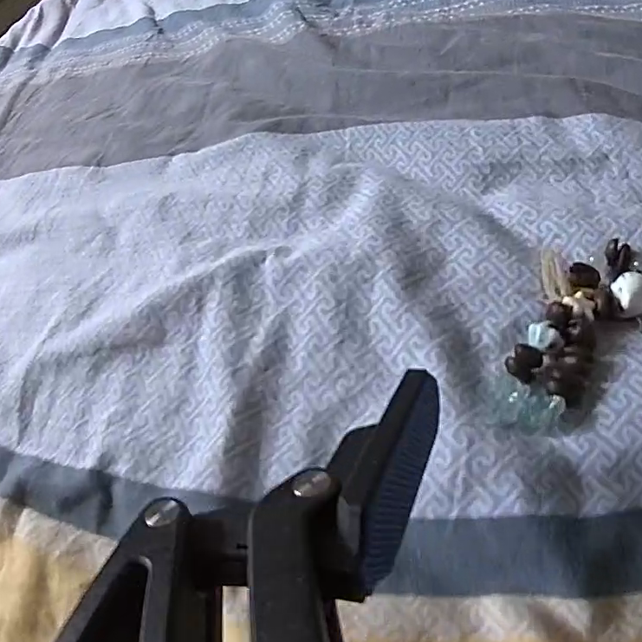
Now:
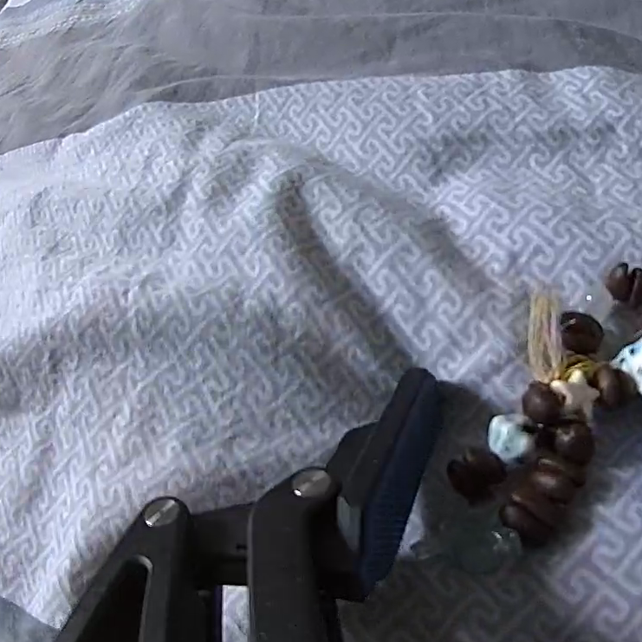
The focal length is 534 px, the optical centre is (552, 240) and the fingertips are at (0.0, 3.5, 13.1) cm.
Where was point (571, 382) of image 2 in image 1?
[576, 297]
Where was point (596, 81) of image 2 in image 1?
[596, 124]
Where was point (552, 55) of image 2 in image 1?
[564, 104]
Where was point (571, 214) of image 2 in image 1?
[578, 213]
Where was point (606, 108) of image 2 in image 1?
[602, 143]
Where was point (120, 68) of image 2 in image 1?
[215, 102]
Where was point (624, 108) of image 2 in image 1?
[615, 143]
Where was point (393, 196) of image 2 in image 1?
[456, 200]
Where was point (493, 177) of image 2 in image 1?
[525, 190]
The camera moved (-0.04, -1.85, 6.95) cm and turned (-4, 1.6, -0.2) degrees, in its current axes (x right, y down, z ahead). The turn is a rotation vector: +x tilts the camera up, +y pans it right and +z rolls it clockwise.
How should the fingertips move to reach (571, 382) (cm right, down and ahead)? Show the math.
Same point in image 1: (576, 297)
Lens distortion: small
Without the rotation = (576, 297) rotated by (4, -1.6, 0.2) degrees = (561, 260)
Parallax in y = 260 − 382 = -122 px
Pixels from centre = 260 − 240 = 20 px
Depth = (focal length × move down − pixels from centre × move ahead) ÷ parallax = (534 × (-1.85) − 20 × 6.95) ÷ (-122) = (-987.9 − 139) ÷ (-122) = -1126.9 ÷ (-122) = 9.2 cm
Right of the camera = (x − centre x) × depth ÷ focal length = (571 − 552) × 9.2 ÷ 534 = 0.3 cm
Down from the camera = (y − centre y) × depth ÷ focal length = (382 − 240) × 9.2 ÷ 534 = 2.4 cm
Offset = (right, down, depth) − fingertips = (0.3, 2.4, 9.2) − (0.0, 3.5, 13.1) = (0.3, -1.1, -3.9) cm
Between the fingers? no
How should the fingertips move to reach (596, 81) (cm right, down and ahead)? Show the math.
Same point in image 1: (596, 124)
Lens distortion: small
Without the rotation = (596, 124) rotated by (4, -1.6, 0.2) degrees = (582, 85)
Parallax in x = 582 − 596 = -14 px
Pixels from centre = 582 − 552 = 30 px
Depth = (focal length × move right − pixels from centre × move ahead) ÷ parallax = (534 × (-0.04) − 30 × 6.95) ÷ (-14) = (-21.36 − 208.5) ÷ (-14) = -229.86 ÷ (-14) = 16.4 cm
Right of the camera ≈ 1.4 cm
Down from the camera ≈ -5.1 cm
Offset = (right, down, depth) − fingertips = (1.4, -5.1, 16.4) − (0.0, 3.5, 13.1) = (1.4, -8.6, 3.3) cm
Between the fingers? no
